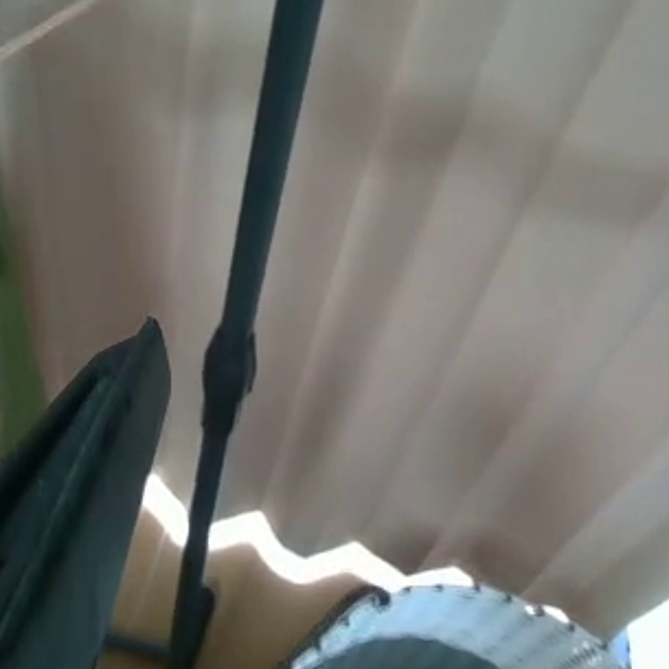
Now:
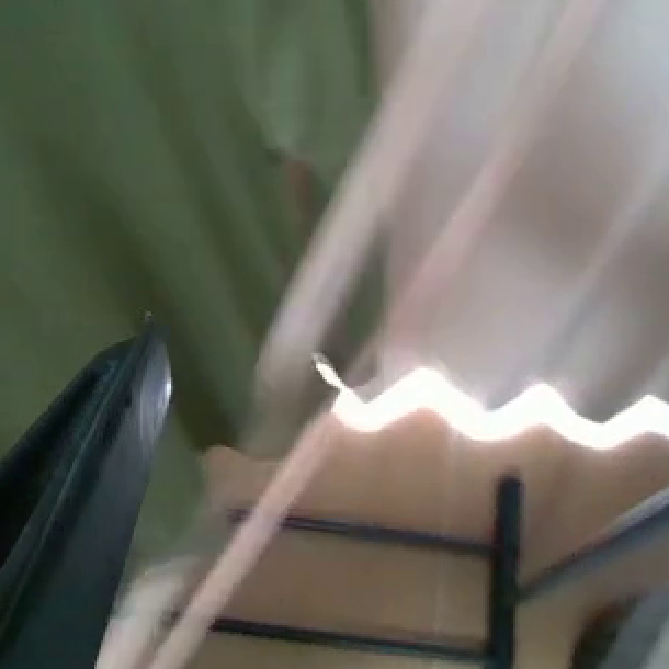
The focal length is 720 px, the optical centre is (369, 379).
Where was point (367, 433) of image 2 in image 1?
hidden
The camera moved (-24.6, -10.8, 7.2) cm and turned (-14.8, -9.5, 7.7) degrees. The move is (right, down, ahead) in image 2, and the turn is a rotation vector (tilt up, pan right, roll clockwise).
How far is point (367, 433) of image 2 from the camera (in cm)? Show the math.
Match in image 1: hidden, so can't triangulate
Depth by eye ≈ 109.3 cm
